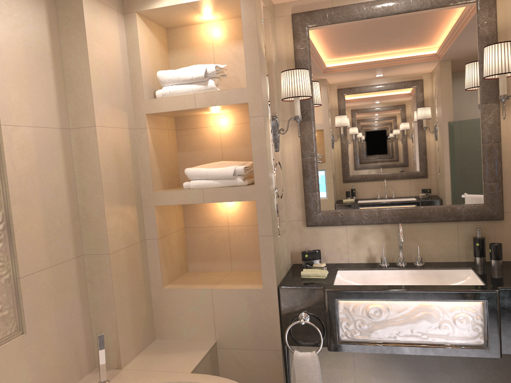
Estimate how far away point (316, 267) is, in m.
2.632
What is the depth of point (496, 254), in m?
2.393
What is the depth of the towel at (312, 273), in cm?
255.1
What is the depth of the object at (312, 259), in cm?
274.5
